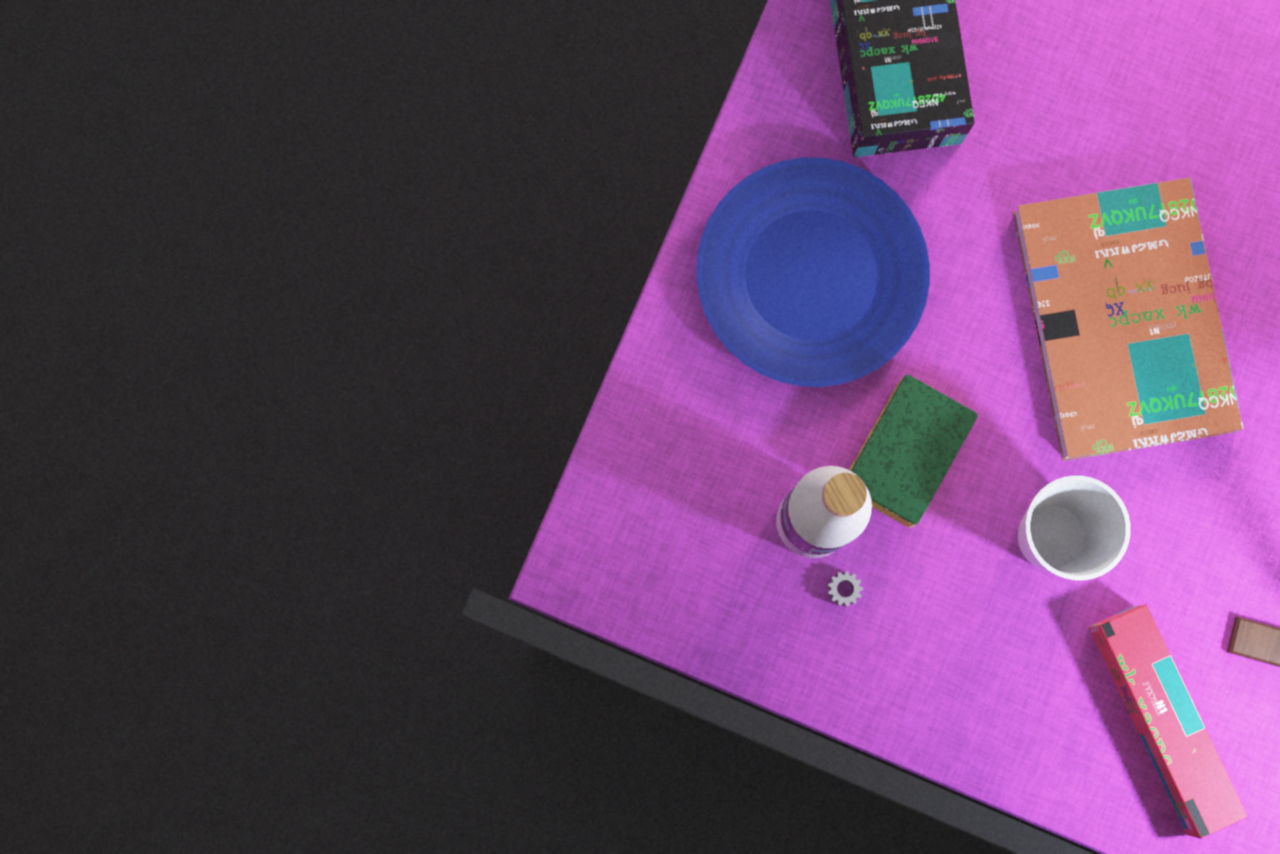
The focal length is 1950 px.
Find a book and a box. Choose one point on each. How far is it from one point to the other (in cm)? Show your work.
Book: at (1127, 319), depth ≈ 160.1 cm
Box: at (1168, 722), depth ≈ 154.0 cm
Difference in the image plane ≈ 32.1 cm
Depth difference = 160.1 - 154.0 = 6.1 cm
Total distance = sqrt(difference in the image plane^2 + depth difference^2) = sqrt(32.1^2 + 6.1^2) = 32.7 cm
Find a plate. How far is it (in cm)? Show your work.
Pixel: (813, 272)
Edges: (696, 272), (929, 272)
Size in pixels = 929 - 696 = 233 px
Actual size ≈ 19.2 cm
Distance = focal length * actual size / size in pixels = 1950 * 19.2 / 233 = 160.7 cm
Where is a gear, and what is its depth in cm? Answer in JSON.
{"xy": [852, 583], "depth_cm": 157.7}
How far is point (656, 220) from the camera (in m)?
2.57
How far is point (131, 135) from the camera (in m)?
2.58
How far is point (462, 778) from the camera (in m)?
2.48
